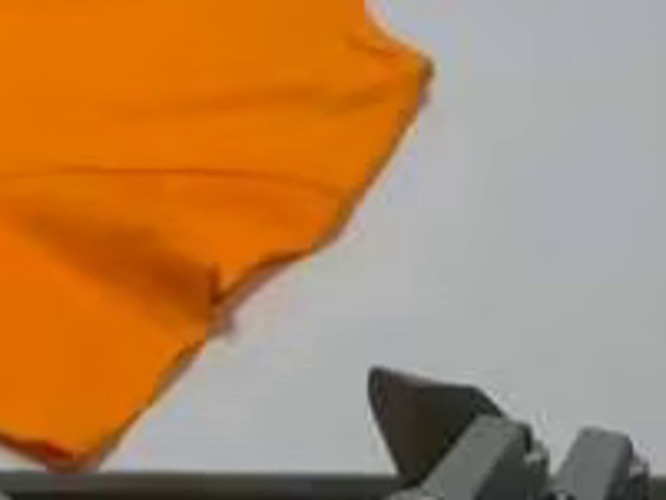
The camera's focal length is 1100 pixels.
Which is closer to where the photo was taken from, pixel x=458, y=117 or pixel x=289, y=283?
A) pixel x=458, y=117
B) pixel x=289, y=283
B
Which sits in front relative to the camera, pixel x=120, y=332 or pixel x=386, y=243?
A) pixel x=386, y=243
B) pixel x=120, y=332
B
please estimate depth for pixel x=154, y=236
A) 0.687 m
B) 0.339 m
B
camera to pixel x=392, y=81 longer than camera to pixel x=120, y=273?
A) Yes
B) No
A
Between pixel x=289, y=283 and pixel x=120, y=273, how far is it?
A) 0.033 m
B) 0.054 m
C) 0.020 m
B
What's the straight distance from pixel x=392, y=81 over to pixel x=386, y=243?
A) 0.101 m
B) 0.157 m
A
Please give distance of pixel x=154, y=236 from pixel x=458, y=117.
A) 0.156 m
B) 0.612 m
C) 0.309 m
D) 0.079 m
A
